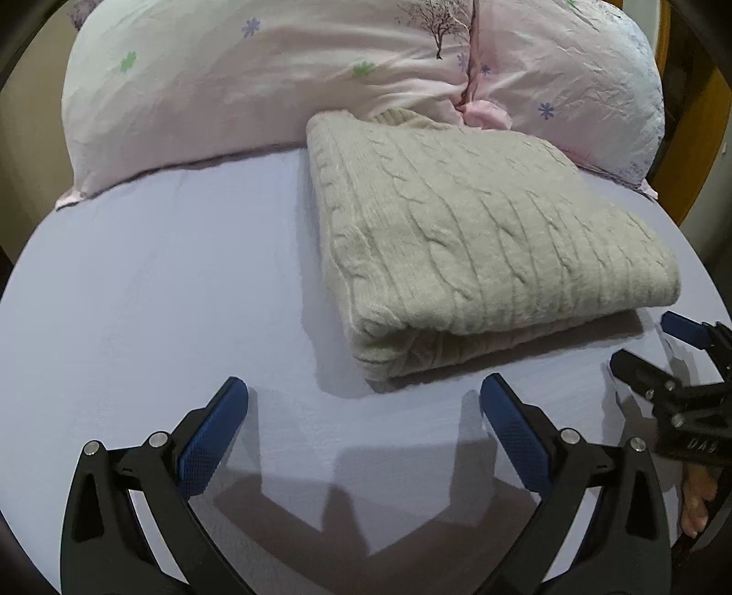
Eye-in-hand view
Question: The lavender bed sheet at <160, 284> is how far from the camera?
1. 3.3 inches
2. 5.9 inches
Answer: 2

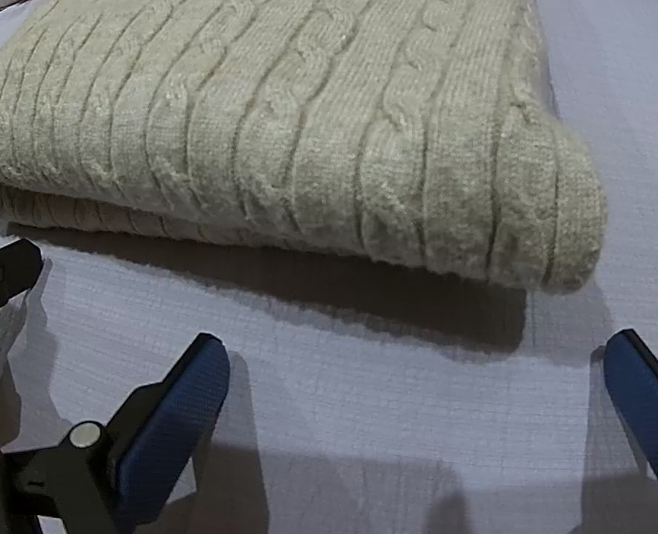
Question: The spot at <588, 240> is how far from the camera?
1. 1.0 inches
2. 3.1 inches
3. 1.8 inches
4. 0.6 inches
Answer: 2

